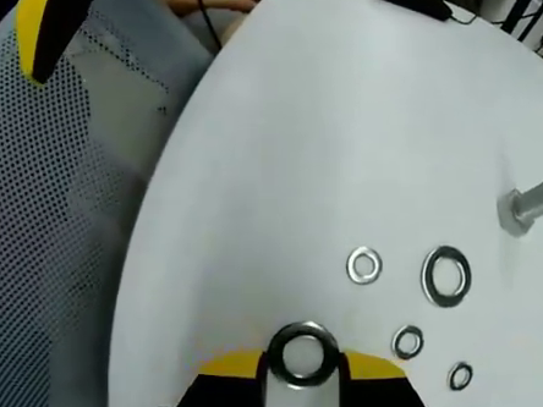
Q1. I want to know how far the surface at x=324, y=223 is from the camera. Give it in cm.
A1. Somewhere near 13.6cm.

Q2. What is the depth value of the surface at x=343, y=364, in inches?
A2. Somewhere near 3.4in.

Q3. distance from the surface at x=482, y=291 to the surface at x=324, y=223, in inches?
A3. Somewhere around 4.3in.

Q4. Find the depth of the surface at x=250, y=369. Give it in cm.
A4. 8.0cm or so.

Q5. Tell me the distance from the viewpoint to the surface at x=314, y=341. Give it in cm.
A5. 11.4cm, roughly.

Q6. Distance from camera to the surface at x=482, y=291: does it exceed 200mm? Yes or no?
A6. No.

